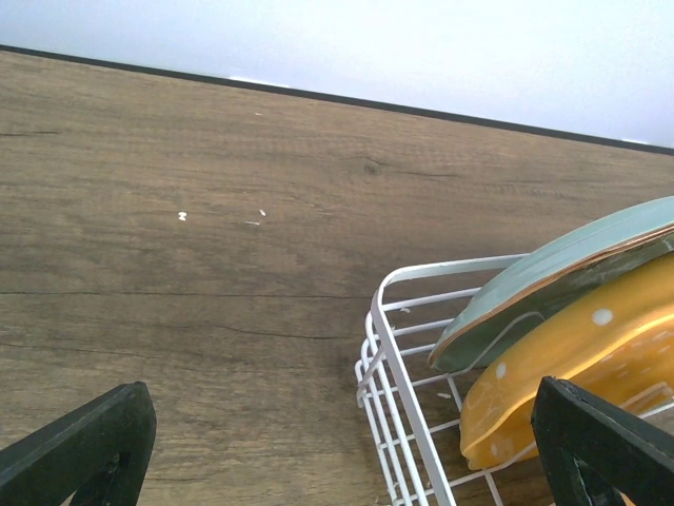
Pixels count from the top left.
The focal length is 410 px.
> What is the depth value of pixel [592, 338]? I need it in meters. Round it.
0.15
> Estimate the distance that separates pixel [592, 338] and pixel [199, 341]. I need it in meters. Round it.
0.22
> So how far away from us is pixel [121, 121] in this picture? I need it in meters. Round it.
0.35
